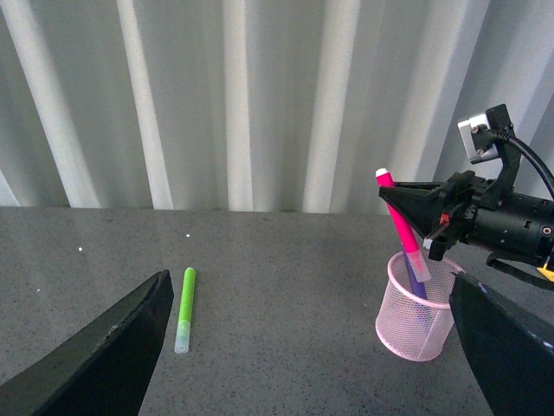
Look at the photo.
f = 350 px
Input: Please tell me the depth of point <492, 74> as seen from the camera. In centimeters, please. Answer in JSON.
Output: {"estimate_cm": 56.2}
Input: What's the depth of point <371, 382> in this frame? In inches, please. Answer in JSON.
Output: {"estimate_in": 14.5}
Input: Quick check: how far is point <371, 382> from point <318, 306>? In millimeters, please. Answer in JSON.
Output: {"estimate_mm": 119}
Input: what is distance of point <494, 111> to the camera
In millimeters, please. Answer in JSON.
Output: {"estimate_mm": 272}
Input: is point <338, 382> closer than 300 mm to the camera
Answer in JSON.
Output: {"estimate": false}
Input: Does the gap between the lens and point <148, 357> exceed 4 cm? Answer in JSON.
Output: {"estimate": true}
